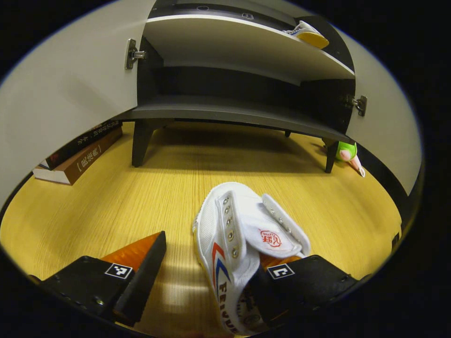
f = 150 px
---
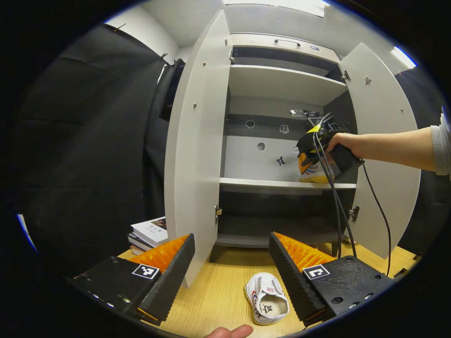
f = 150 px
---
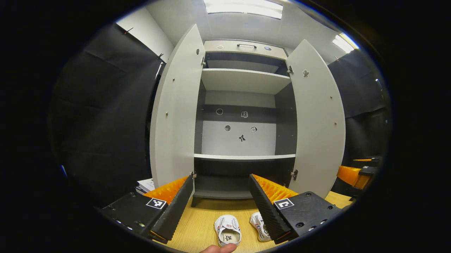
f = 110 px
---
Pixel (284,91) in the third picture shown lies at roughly twenty-one inches from the camera.
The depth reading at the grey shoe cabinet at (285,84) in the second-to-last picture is seventeen inches.
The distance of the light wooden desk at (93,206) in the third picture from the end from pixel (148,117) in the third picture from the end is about seven inches.
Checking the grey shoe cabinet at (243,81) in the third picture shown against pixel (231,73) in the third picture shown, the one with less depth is pixel (231,73) in the third picture shown.
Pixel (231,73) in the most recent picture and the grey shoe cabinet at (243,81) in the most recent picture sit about four inches from each other.
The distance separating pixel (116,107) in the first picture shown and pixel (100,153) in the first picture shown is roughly nine inches.
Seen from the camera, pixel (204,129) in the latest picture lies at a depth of twenty-six inches.
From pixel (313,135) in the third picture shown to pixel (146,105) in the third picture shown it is forty-one inches.
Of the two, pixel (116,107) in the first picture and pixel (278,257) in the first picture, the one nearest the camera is pixel (278,257) in the first picture.
